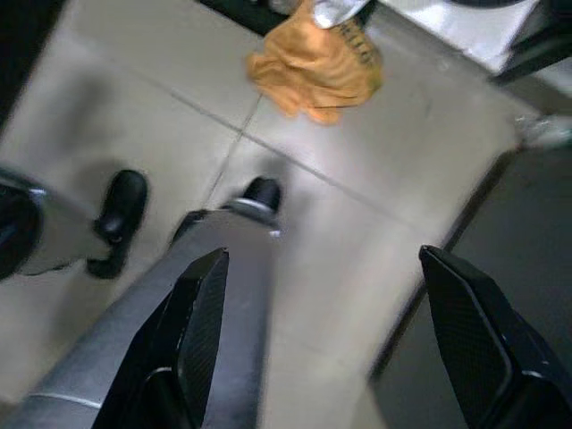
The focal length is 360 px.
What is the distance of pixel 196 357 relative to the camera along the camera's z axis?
79 millimetres

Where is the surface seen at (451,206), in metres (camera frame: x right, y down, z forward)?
(0.297, -0.011, 0.643)

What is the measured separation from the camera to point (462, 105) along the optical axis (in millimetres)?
621

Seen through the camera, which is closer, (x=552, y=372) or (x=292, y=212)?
(x=552, y=372)

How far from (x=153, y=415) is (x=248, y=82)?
1.963 ft

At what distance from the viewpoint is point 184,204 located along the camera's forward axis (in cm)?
63.1

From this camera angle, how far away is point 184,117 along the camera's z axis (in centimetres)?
61.2

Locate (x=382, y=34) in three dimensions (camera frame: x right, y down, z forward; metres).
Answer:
(0.162, -0.296, 0.599)

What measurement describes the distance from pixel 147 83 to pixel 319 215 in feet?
1.206

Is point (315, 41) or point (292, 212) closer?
point (315, 41)

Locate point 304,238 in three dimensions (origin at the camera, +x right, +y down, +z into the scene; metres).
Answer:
(0.034, 0.047, 0.644)

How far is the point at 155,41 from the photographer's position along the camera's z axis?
23.36 inches

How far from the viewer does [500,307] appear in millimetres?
77

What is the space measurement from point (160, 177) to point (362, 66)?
379mm

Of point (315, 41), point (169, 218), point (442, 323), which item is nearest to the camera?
point (442, 323)

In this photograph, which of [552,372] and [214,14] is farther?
[214,14]

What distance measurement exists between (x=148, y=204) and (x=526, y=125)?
663mm

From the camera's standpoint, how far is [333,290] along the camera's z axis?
25.84 inches

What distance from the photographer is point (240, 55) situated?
600mm

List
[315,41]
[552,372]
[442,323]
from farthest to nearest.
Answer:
1. [315,41]
2. [442,323]
3. [552,372]

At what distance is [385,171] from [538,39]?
11.02 inches

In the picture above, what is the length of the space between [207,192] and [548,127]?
57.0 cm

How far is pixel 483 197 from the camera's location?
0.643 meters
